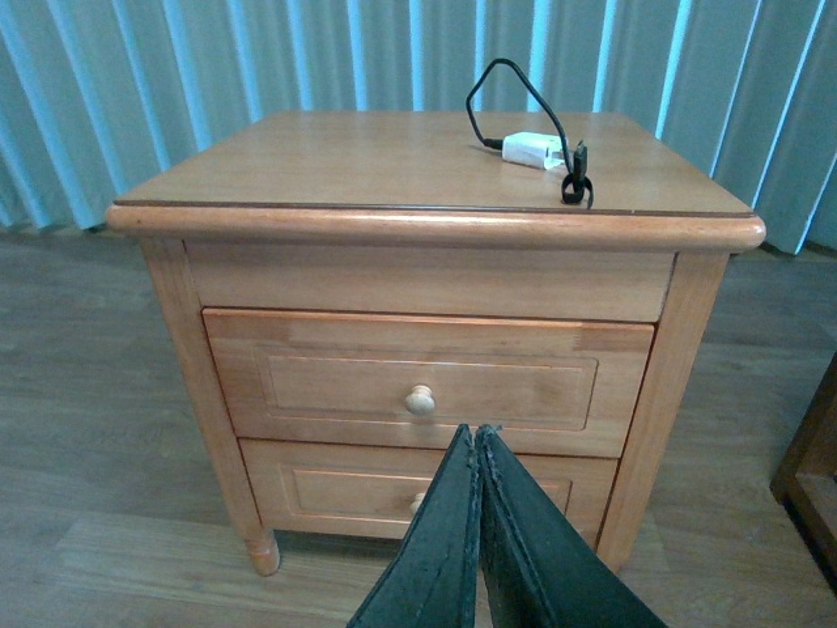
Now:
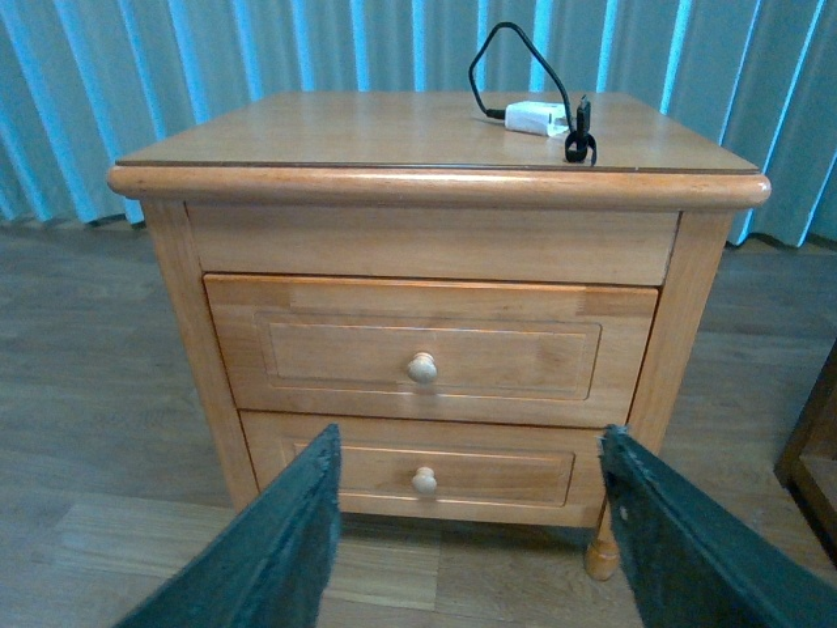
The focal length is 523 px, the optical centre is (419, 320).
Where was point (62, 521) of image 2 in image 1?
[62, 540]
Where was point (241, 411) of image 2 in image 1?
[240, 439]
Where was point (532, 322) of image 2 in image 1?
[530, 356]
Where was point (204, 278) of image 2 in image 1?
[203, 312]
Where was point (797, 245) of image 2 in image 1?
[794, 252]
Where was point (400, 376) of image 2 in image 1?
[398, 407]
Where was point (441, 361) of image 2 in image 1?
[439, 393]
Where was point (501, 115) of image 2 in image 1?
[498, 146]
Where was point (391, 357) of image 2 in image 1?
[389, 389]
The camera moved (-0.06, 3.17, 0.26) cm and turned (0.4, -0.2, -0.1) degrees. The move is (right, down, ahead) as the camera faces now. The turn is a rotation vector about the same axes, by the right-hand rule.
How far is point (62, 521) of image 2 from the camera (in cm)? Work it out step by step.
Match in image 1: (62, 540)
Lens distortion: small
Without the rotation = (62, 540) rotated by (-0.4, 0.2, 0.1) degrees = (63, 543)
Parallax in y = 543 − 521 = 22 px
Pixels from centre = 543 − 320 = 223 px
Depth = (focal length × move down − pixels from centre × move ahead) / parallax = (523 × 3.17 − 223 × 0.26) / 22 = (1657.91 − 57.98) / 22 = 1599.93 / 22 = 72.7 cm
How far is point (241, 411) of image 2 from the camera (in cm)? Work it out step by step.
Match in image 1: (240, 439)
Lens distortion: small
Without the rotation = (240, 439) rotated by (-0.4, 0.2, 0.1) degrees = (242, 442)
Parallax in y = 442 − 411 = 31 px
Pixels from centre = 442 − 320 = 122 px
Depth = (focal length × move down − pixels from centre × move ahead) / parallax = (523 × 3.17 − 122 × 0.26) / 31 = (1657.91 − 31.72) / 31 = 1626.19 / 31 = 52.5 cm
